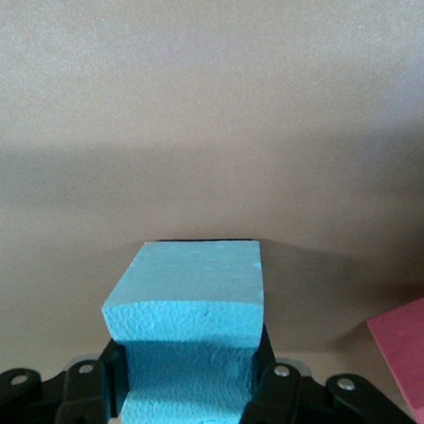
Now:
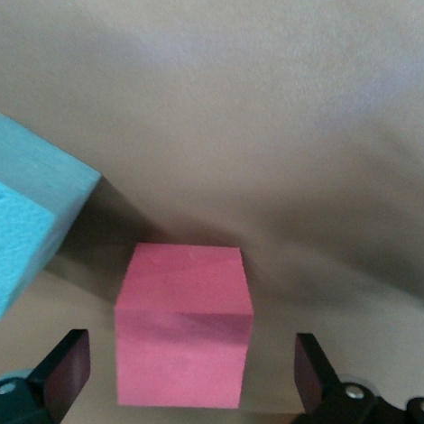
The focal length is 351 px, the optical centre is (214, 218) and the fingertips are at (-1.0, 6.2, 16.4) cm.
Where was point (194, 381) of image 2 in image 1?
out of view
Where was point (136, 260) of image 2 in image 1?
[384, 342]
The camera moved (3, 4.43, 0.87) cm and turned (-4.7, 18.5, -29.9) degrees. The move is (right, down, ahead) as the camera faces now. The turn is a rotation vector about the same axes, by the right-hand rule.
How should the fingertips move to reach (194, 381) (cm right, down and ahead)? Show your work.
In image 1: out of view, so can't triangulate
Estimated depth ≈ 16.3 cm
Right of the camera = (x - centre x) · depth / focal length = (194 - 214) · 16.3 / 351 = -0.9 cm
Down from the camera = (y - centre y) · depth / focal length = (381 - 218) · 16.3 / 351 = 7.6 cm
From the fingertips = (right, down, depth) - fingertips = (-0.9, 7.6, 16.3) - (-1.0, 6.2, 16.4) = (0.1, 1.4, -0.1) cm
Is that point where the fingertips would close? maybe
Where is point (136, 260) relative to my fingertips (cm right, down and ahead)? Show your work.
In image 1: (384, 342)
Lens distortion: small
Without the rotation = (384, 342) rotated by (4.7, -18.5, 29.9) degrees = (194, 338)
Disparity in y = 338 - 260 = 78 px
Pixels from centre = 338 - 218 = 120 px
Depth = (focal length · move down - pixels from centre · move ahead) / disparity = (351 · 4.43 - 120 · 0.87) / 78 = (1554.93 - 104.4) / 78 = 1450.53 / 78 = 18.6 cm
Right of the camera = (x - centre x) · depth / focal length = (136 - 214) · 18.6 / 351 = -4.1 cm
Down from the camera = (y - centre y) · depth / focal length = (260 - 218) · 18.6 / 351 = 2.2 cm
From the fingertips = (right, down, depth) - fingertips = (-4.1, 2.2, 18.6) - (-1.0, 6.2, 16.4) = (-3.1, -4.0, 2.2) cm
Is that point where the fingertips would close? no
